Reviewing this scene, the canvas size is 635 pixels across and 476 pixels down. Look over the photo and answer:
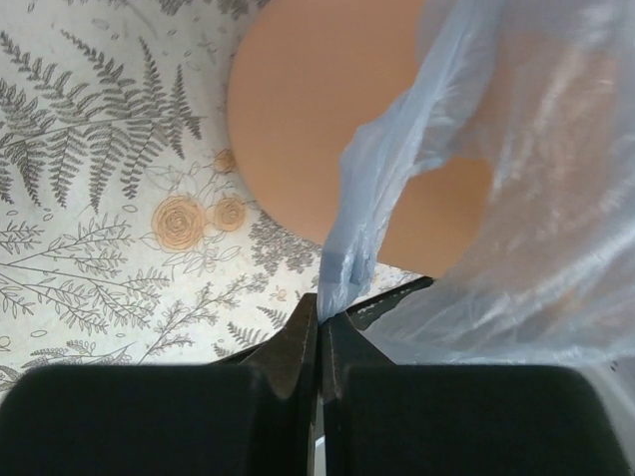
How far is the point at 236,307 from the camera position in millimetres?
346

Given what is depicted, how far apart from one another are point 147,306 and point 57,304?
5.5 centimetres

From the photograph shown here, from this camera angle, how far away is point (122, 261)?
0.914 feet

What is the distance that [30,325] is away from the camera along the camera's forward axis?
24.8cm

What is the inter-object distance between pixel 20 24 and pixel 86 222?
0.108 meters

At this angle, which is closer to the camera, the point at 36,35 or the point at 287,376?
the point at 287,376

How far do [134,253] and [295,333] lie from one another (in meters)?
0.215

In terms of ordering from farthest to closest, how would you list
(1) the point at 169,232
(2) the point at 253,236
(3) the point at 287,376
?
(2) the point at 253,236
(1) the point at 169,232
(3) the point at 287,376

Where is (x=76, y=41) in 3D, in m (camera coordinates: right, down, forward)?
(-0.136, -0.111, 0.244)

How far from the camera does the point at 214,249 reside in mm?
325

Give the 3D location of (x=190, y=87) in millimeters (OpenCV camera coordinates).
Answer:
(-87, -103, 294)

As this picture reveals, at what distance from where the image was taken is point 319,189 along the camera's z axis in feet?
0.906

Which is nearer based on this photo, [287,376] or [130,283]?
[287,376]

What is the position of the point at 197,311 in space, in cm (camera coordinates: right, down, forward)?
(-9.0, 5.5, 32.3)

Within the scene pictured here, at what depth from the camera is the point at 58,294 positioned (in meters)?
0.256

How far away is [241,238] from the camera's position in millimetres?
341

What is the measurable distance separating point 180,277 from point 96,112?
0.120 meters

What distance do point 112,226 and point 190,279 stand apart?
0.222 ft

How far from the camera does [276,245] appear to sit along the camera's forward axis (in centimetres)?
36.6

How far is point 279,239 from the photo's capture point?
0.368 metres

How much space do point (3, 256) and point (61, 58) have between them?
0.373ft

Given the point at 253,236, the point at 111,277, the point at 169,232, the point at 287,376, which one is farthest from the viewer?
the point at 253,236
